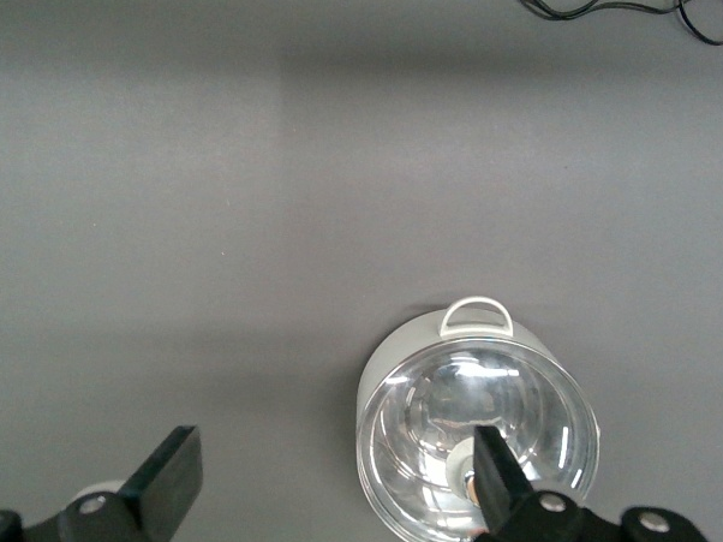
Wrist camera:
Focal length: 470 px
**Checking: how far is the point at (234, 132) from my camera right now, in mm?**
Looks like 548 millimetres.

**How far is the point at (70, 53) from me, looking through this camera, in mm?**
541 millimetres, roughly.

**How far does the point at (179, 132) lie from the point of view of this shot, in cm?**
55.0 centimetres, roughly.

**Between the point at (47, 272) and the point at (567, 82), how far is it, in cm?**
About 66.8 centimetres apart.

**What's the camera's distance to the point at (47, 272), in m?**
Maybe 0.577 metres.

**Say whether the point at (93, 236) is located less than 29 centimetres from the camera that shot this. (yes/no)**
no

